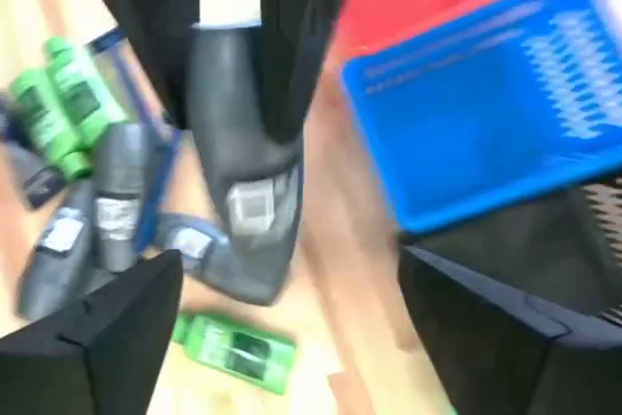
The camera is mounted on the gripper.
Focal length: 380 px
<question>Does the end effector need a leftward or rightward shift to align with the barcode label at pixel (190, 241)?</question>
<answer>left</answer>
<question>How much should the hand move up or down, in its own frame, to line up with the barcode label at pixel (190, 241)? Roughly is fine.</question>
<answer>63 mm down</answer>
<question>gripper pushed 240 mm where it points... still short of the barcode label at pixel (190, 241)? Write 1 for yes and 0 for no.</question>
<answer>0</answer>
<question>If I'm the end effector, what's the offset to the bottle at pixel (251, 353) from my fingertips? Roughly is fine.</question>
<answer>20 mm to the left, 132 mm down and 113 mm forward</answer>
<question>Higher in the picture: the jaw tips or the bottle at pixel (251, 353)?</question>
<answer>the jaw tips</answer>
